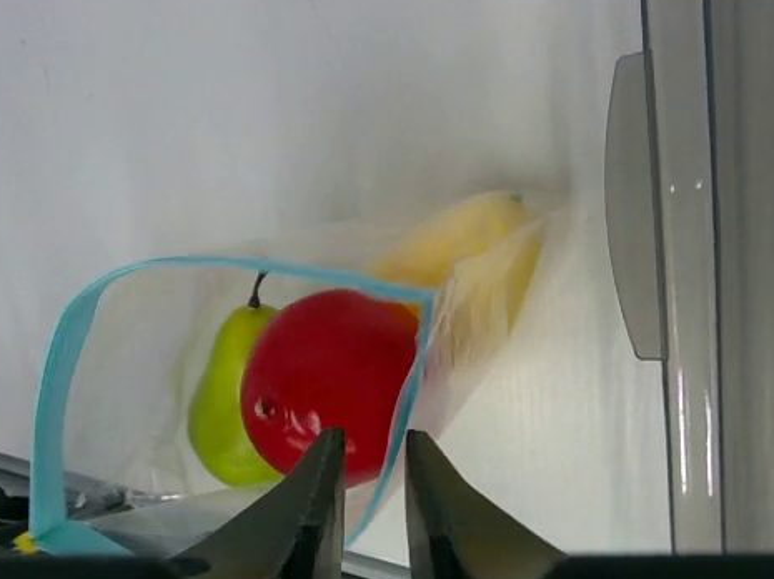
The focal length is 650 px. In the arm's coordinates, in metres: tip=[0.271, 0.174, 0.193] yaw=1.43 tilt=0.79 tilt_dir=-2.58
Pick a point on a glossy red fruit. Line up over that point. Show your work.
Glossy red fruit: at (332, 358)
Spot straight below the gripper: (596, 300)
Offset right in the picture ≈ -0.050 m
Offset up in the picture ≈ -0.002 m
Picture right, in the arm's axes = (cos(yaw), sin(yaw)) = (cos(1.43), sin(1.43)) = (0.140, 0.990)
Picture up, in the arm's axes = (-sin(yaw), cos(yaw)) = (-0.990, 0.140)
Move = offset right · picture right + offset up · picture up = -0.050 · (0.140, 0.990) + (-0.002) · (-0.990, 0.140) = (-0.005, -0.050) m
Goal = tip + move = (0.271, 0.174) + (-0.005, -0.050) = (0.266, 0.124) m
Distance to move = √((-0.005)² + (-0.050)²) = 0.050 m
Lined up to begin with (within 0.02 m)? 0.050 ≥ 0.02, so no
